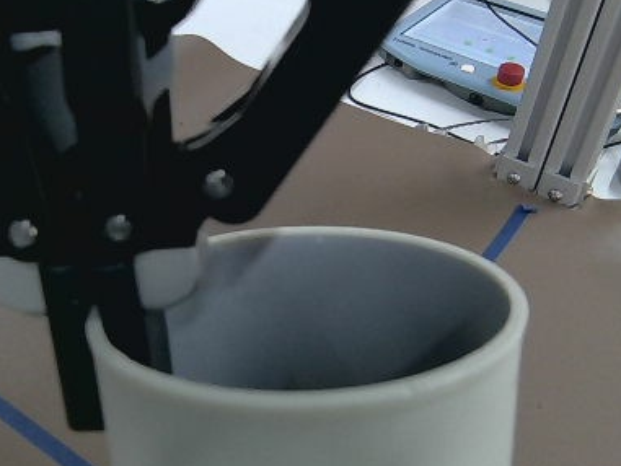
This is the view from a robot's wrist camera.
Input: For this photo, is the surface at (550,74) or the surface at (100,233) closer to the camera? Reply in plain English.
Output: Between the surface at (550,74) and the surface at (100,233), the lens is nearest to the surface at (100,233).
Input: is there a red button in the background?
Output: yes, there's a red button near the top right.
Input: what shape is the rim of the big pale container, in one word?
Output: round
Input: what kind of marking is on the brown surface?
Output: strips of blue tape
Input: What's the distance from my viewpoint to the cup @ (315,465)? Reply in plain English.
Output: Along the camera's viewing axis, the cup @ (315,465) is 128 millimeters out.
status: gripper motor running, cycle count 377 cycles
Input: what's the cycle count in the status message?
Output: 377 cycles
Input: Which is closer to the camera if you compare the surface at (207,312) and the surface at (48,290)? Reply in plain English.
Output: Out of the surface at (207,312) and the surface at (48,290), closest to the camera is the surface at (48,290).
